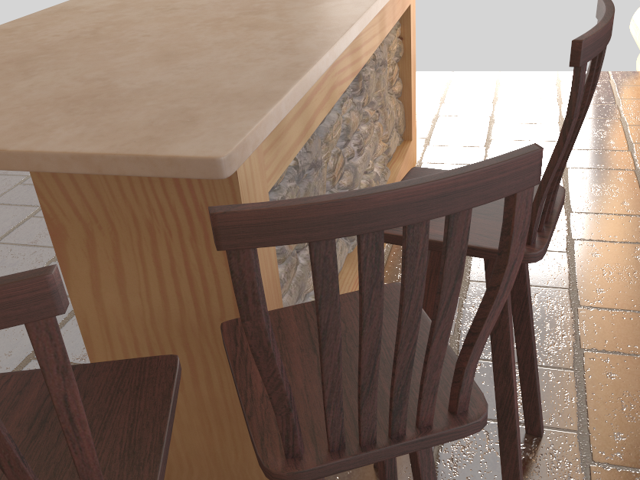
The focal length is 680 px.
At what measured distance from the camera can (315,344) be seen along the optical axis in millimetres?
1269

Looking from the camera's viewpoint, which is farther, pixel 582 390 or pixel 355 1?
pixel 582 390

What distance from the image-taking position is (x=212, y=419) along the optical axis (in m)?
1.88

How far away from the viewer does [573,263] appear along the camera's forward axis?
2.99m

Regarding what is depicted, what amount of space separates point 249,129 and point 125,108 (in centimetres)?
31

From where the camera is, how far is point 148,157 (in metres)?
1.08

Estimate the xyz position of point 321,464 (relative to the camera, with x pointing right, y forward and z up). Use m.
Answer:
(0.00, 1.02, -0.34)

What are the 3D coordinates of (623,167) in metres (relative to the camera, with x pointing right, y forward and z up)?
(1.69, 3.80, 0.40)

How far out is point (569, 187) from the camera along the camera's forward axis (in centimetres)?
363

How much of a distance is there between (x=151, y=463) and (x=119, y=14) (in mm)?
1597

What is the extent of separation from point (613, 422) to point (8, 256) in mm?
2889

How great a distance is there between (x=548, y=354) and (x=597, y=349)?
18 centimetres

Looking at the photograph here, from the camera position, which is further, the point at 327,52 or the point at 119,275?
the point at 119,275

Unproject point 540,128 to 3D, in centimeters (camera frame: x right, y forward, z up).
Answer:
(142, 440, 72)

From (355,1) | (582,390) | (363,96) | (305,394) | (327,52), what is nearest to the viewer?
(305,394)

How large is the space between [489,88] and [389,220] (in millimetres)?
4708

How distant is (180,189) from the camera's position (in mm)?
1520

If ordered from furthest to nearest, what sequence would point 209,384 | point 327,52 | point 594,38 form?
point 209,384, point 327,52, point 594,38

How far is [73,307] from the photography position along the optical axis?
1.81m

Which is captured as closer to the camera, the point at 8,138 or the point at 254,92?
the point at 8,138

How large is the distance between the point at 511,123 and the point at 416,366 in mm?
3626

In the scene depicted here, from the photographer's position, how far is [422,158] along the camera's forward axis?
13.5ft

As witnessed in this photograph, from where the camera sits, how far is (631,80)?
5.08 metres
